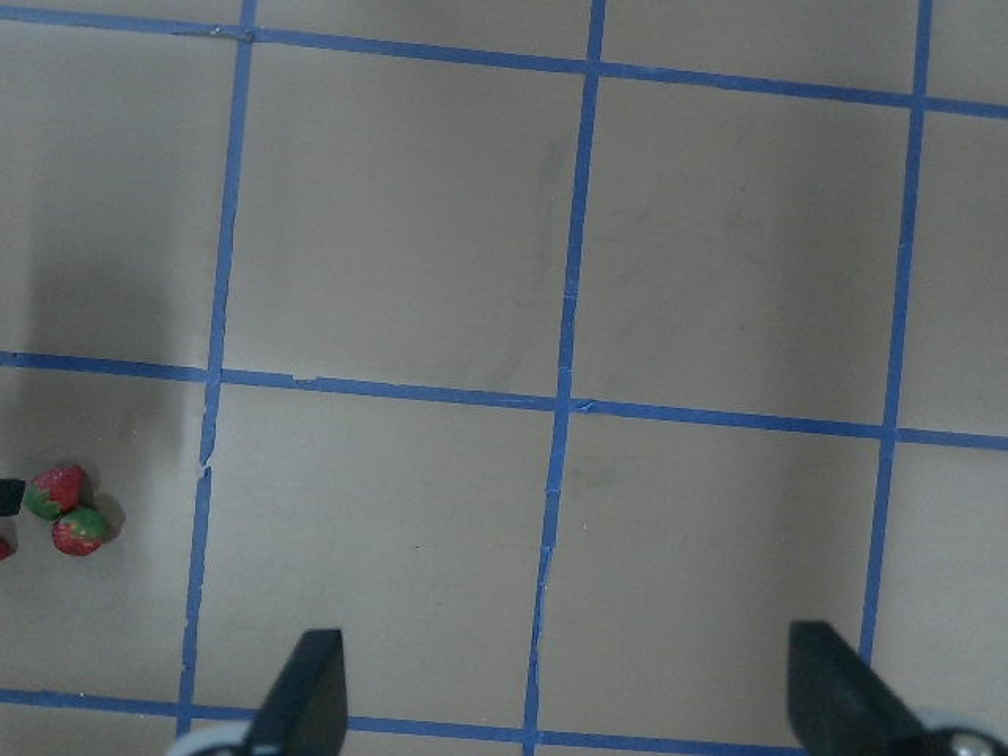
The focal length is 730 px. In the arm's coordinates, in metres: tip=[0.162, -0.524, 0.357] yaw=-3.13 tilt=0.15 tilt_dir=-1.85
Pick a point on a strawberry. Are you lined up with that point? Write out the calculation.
Strawberry: pixel (54, 492)
Spot straight below the gripper: (508, 484)
Offset right in the picture ≈ -0.300 m
Offset up in the picture ≈ 0.004 m
Picture right, in the arm's axes = (cos(yaw), sin(yaw)) = (cos(-3.13), sin(-3.13)) = (-1.000, -0.012)
Picture up, in the arm's axes = (-sin(yaw), cos(yaw)) = (0.012, -1.000)
Move = offset right · picture right + offset up · picture up = -0.300 · (-1.000, -0.012) + 0.004 · (0.012, -1.000) = (0.300, 0.000) m
Target = tip + move = (0.162, -0.524) + (0.300, 0.000) = (0.462, -0.524) m
Distance to move = √(0.300² + 0.000²) = 0.300 m
Lined up (within 0.02 m)? 0.300 ≥ 0.02, so no
